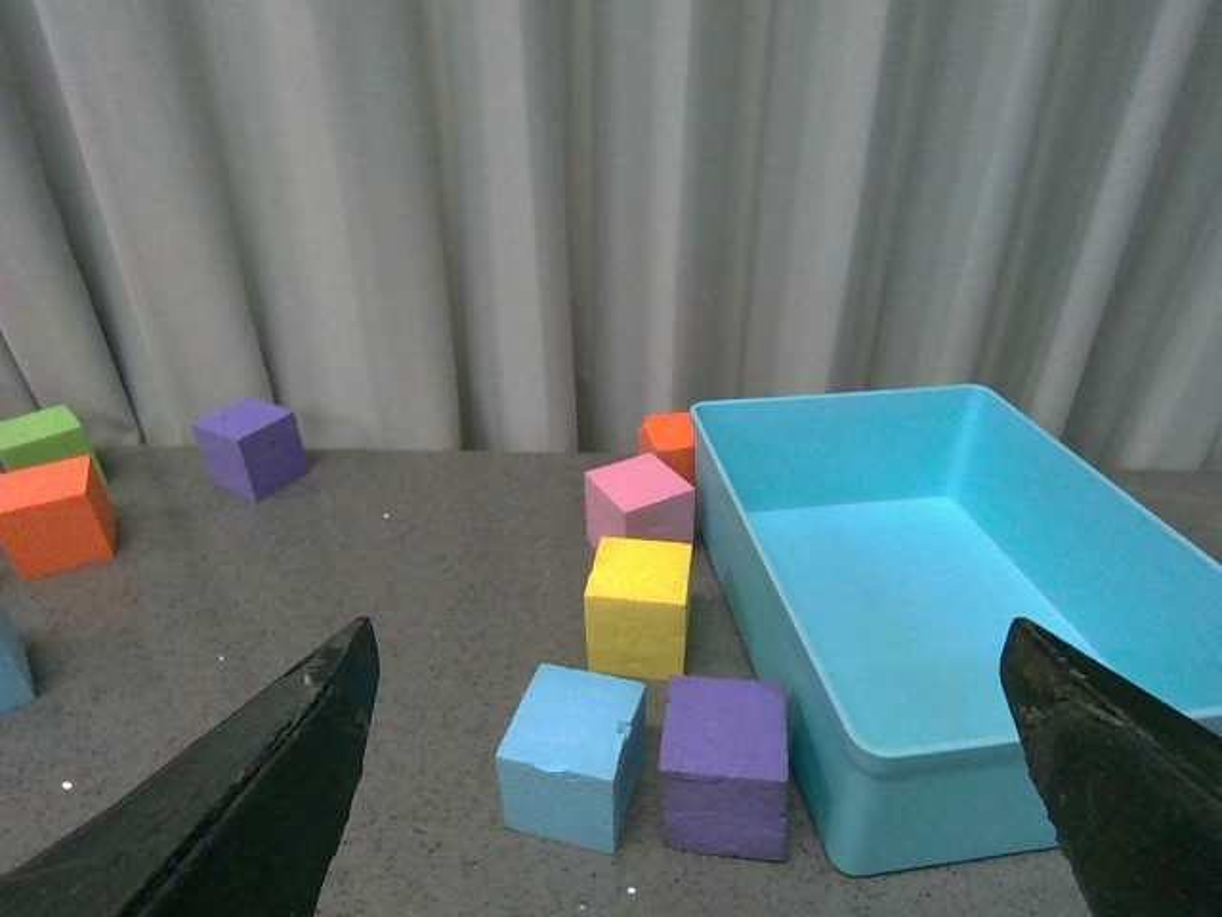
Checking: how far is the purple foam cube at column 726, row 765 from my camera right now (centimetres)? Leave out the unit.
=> 34.3
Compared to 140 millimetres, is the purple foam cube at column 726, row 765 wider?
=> No
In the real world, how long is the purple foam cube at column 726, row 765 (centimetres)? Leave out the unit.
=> 8.2
